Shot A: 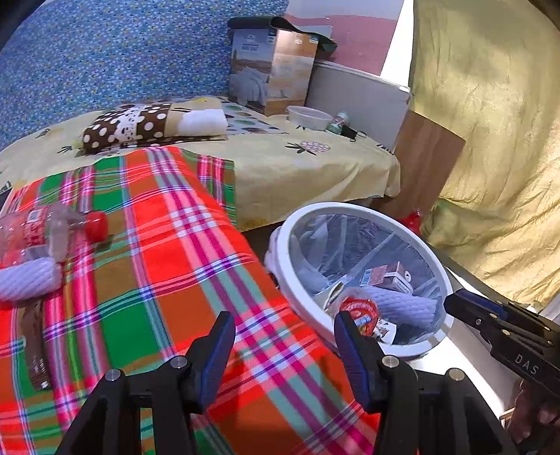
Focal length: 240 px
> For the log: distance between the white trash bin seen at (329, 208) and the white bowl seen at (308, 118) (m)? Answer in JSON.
{"result_m": 0.845}
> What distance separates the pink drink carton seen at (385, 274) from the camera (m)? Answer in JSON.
{"result_m": 0.298}
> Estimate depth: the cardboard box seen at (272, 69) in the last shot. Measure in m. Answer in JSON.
{"result_m": 0.967}
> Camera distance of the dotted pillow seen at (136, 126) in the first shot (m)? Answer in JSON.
{"result_m": 0.556}
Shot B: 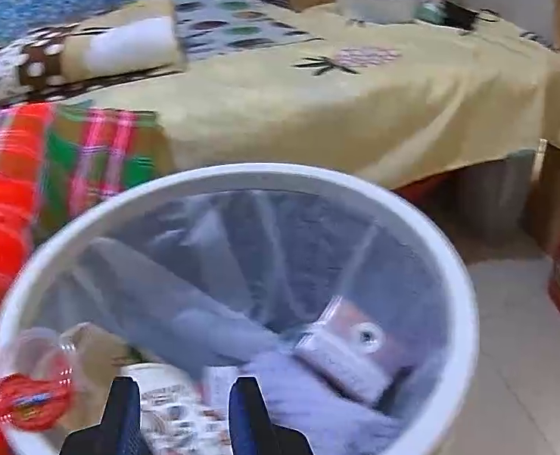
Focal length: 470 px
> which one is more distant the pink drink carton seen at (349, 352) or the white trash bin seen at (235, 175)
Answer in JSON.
{"result": "white trash bin"}
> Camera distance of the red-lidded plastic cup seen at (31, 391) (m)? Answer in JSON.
{"result_m": 0.167}
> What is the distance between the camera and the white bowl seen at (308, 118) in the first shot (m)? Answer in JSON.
{"result_m": 1.023}
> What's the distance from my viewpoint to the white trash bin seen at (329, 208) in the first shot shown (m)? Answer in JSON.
{"result_m": 0.338}
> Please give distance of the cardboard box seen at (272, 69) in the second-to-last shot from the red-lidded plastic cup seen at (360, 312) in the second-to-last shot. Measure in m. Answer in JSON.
{"result_m": 1.161}
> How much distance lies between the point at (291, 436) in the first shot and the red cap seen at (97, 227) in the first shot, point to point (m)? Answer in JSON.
{"result_m": 0.231}
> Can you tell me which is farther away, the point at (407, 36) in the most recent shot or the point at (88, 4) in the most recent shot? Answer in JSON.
{"result": "point at (88, 4) in the most recent shot"}
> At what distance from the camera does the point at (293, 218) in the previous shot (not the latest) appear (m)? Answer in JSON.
{"result_m": 0.291}
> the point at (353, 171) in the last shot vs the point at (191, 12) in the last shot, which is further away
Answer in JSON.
{"result": "point at (191, 12) in the last shot"}
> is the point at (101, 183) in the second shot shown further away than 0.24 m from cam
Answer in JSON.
{"result": true}
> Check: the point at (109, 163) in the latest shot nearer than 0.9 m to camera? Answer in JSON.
{"result": true}
